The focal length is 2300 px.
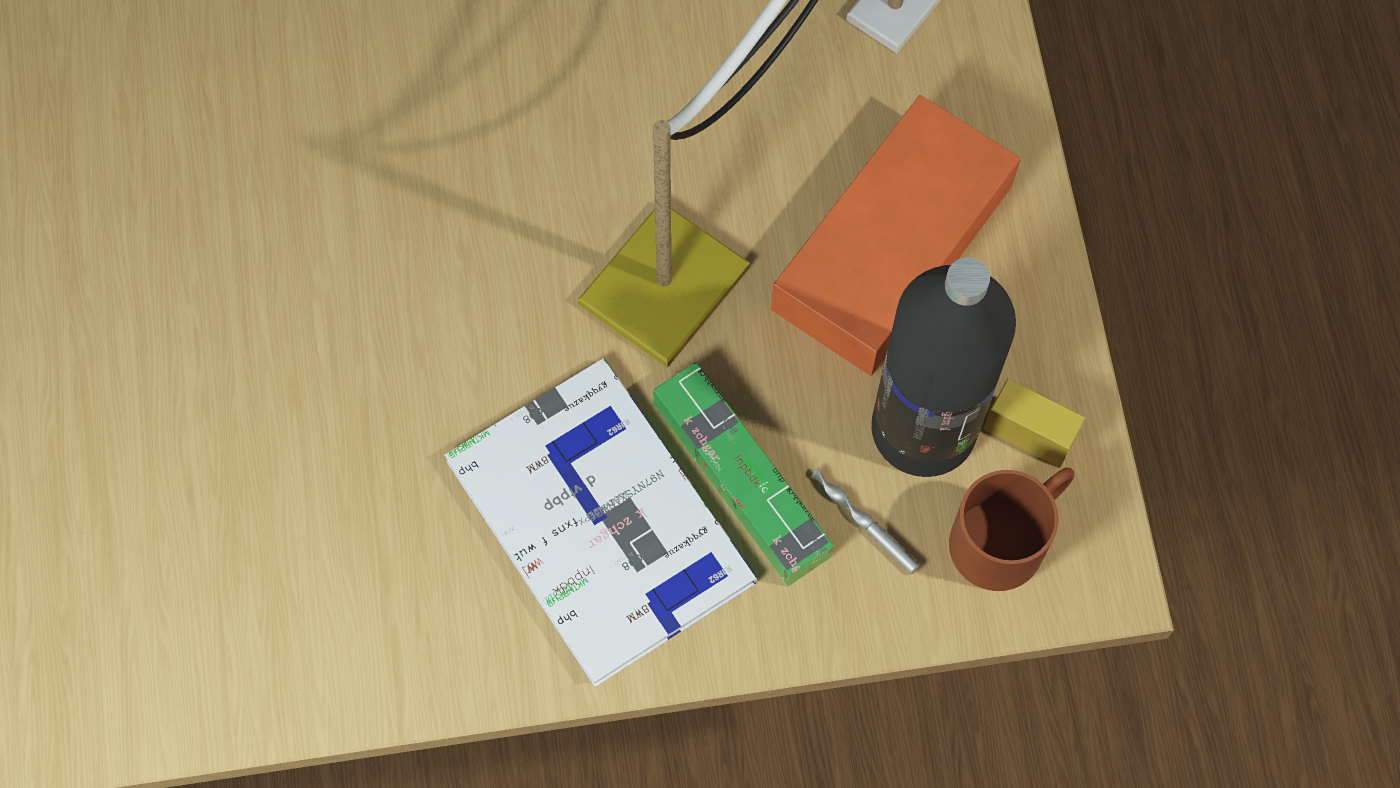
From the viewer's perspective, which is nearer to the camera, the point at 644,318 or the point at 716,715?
the point at 644,318

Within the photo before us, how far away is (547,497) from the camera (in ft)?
6.10

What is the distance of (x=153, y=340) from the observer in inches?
75.73

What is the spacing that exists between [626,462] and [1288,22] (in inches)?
55.51

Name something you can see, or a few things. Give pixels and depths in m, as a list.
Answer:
- mug (1006, 527): 1.868 m

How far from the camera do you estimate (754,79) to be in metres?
1.79

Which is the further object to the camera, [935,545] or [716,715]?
[716,715]

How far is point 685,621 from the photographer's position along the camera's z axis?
1.82 m

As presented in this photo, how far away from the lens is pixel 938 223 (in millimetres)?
1905

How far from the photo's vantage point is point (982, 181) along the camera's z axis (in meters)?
1.92

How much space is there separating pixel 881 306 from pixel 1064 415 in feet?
0.56

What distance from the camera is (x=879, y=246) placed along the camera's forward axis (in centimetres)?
189.7

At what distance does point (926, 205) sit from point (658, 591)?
1.284ft

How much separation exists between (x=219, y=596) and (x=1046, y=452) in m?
0.68

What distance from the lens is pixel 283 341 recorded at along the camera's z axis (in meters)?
1.92

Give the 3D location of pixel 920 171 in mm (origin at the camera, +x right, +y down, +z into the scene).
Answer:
(184, -186, 1922)

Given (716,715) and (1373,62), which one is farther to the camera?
(1373,62)

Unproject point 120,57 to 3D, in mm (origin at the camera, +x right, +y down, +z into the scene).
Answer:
(-508, -295, 2017)
